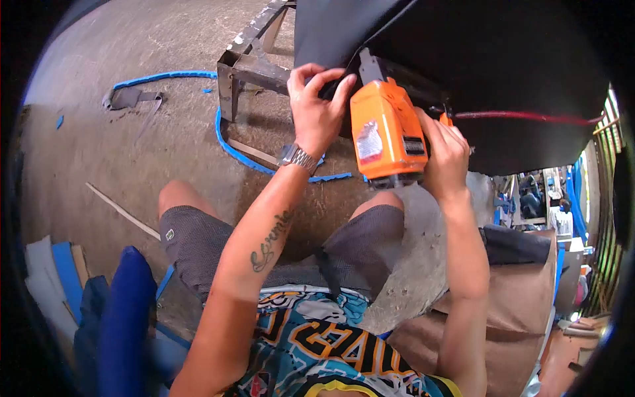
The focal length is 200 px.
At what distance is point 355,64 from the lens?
210 mm

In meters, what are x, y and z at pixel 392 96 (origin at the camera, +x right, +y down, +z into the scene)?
(0.067, -0.093, 0.163)

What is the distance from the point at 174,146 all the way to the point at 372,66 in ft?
2.391

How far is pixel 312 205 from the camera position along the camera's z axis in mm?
801

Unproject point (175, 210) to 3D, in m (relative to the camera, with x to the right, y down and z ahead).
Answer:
(-0.295, 0.027, 0.334)

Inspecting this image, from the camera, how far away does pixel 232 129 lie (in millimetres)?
699

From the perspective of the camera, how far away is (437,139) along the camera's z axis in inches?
7.46

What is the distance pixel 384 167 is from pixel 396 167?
0.012 m

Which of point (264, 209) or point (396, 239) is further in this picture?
point (396, 239)

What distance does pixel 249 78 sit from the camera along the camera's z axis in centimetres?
42.3

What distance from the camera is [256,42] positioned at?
0.406 metres

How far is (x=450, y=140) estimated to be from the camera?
0.643 feet

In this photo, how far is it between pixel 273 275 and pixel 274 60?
3.018 ft

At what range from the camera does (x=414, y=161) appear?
16.6 cm

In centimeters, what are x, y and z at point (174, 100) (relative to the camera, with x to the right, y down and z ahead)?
(-60.4, -40.0, 60.0)

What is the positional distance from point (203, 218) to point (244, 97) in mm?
605

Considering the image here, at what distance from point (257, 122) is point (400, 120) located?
2.314ft

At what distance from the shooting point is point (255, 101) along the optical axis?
0.750m

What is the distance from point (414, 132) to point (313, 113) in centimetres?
12.9
